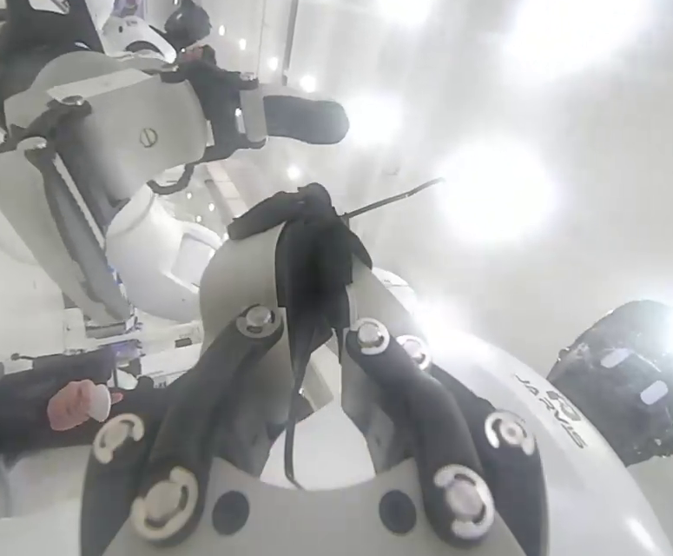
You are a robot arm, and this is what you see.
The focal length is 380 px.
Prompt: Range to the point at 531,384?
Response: The depth is 38.3 cm.

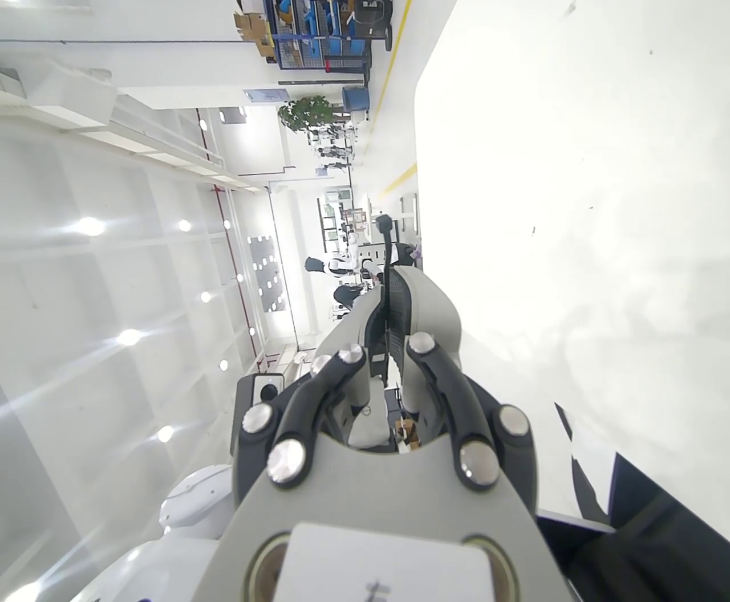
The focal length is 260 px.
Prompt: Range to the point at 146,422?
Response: The depth is 413.8 cm.

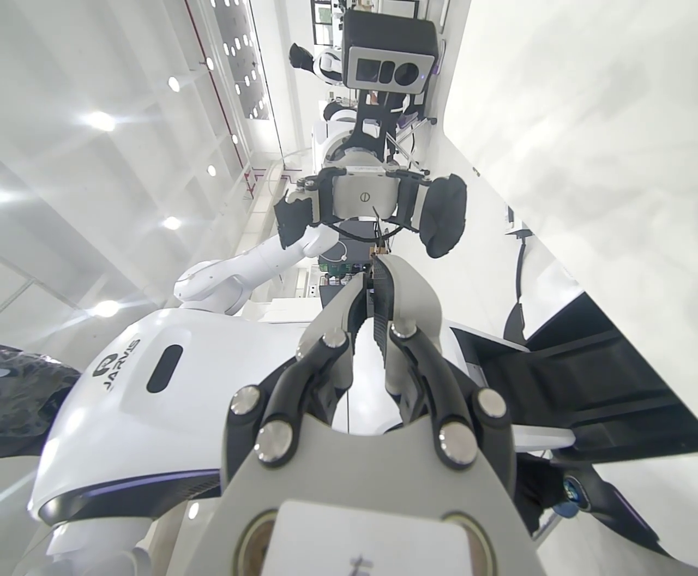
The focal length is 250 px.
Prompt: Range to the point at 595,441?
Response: The depth is 52.8 cm.

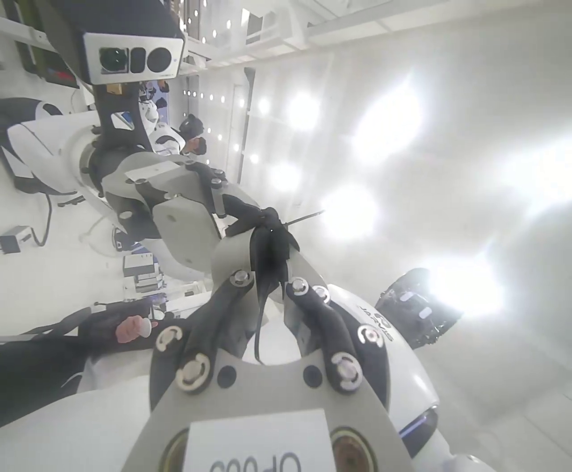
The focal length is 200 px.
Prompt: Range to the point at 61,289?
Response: The depth is 216.0 cm.

